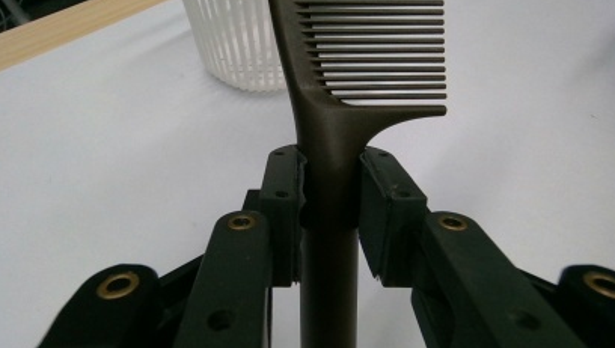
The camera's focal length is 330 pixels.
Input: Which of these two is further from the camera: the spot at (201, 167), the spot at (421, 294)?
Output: the spot at (201, 167)
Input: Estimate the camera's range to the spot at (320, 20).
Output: 10.0 cm
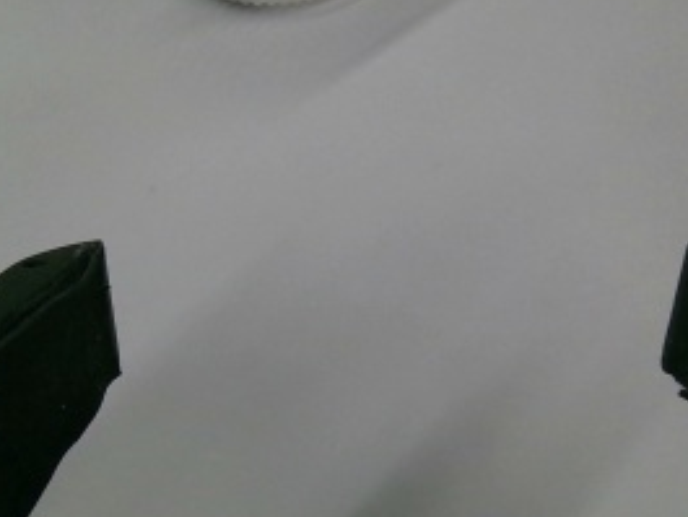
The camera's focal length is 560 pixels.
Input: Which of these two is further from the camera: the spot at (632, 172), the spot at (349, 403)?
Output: the spot at (632, 172)
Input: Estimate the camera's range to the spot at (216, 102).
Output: 23.9 cm
